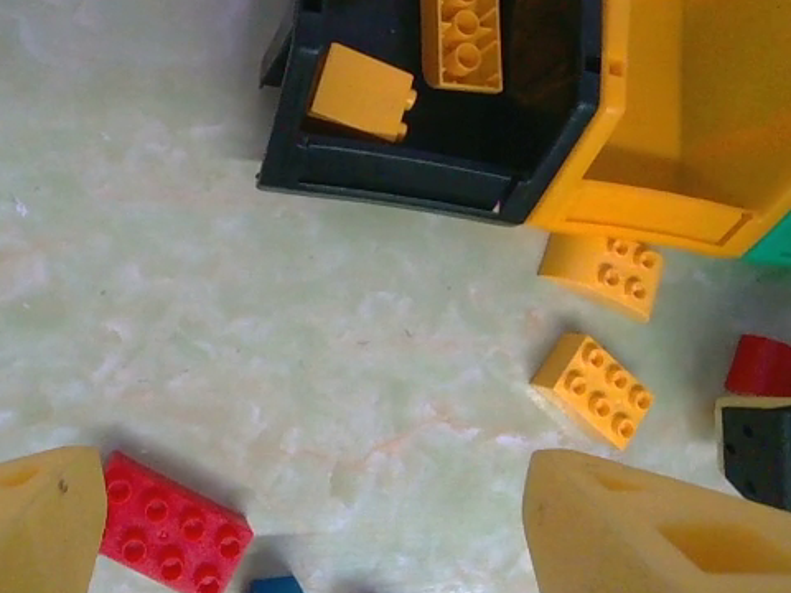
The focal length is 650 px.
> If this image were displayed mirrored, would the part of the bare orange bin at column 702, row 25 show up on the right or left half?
left
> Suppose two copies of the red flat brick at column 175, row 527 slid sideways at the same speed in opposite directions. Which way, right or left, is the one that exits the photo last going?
right
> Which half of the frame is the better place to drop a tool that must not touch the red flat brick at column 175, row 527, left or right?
right
